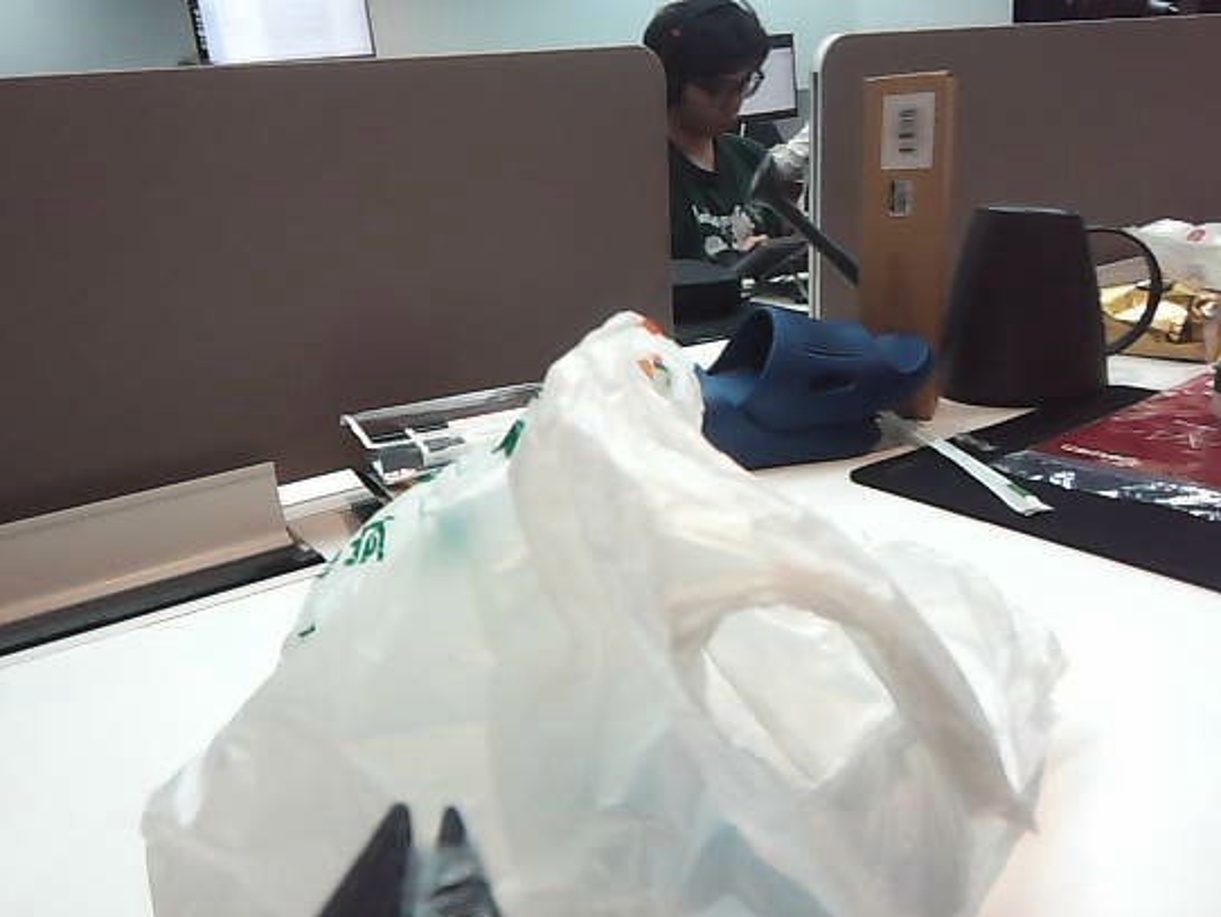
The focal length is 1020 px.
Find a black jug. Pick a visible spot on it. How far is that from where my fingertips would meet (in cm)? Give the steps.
Where the fingertips would meet: pixel (421, 845), depth ≈ 9.5 cm
Black jug: pixel (1026, 314), depth ≈ 91.3 cm
Forward = object depth - fingertip depth = 91.3 - 9.5 = 81.8 cm
Right of the fingertips ≈ 45.7 cm
Down from the fingertips ≈ -14.6 cm
Total distance = √(forward² + right² + down²) = √(81.8² + 45.7² + (-14.6)²) = 94.8 cm
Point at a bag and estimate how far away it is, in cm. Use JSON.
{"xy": [580, 686], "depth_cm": 29.7}
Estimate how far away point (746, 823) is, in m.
0.261
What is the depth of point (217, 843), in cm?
29.4
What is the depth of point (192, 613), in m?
0.663
